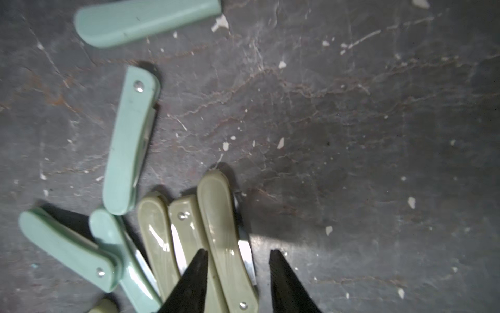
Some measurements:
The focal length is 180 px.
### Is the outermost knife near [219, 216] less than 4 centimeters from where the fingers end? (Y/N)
Y.

